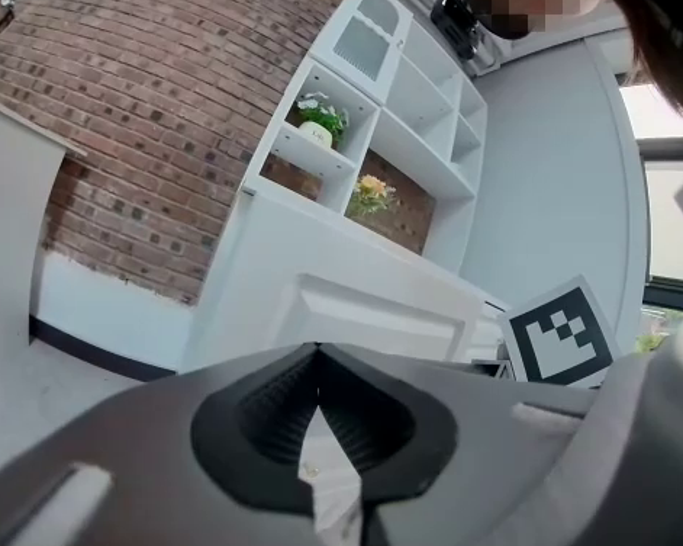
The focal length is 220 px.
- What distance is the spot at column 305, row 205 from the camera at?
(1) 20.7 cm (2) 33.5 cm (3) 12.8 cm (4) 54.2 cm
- (1)
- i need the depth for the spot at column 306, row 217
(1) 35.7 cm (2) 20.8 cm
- (2)
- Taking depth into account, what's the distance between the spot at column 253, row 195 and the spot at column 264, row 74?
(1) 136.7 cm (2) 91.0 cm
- (2)
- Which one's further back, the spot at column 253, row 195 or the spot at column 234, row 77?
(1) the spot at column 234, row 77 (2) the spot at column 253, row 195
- (1)
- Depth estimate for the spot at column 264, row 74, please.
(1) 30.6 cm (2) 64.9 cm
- (2)
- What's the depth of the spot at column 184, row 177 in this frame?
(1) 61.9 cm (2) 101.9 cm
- (1)
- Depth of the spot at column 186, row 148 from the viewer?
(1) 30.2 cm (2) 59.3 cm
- (2)
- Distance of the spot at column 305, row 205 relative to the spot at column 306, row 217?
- 1.2 cm
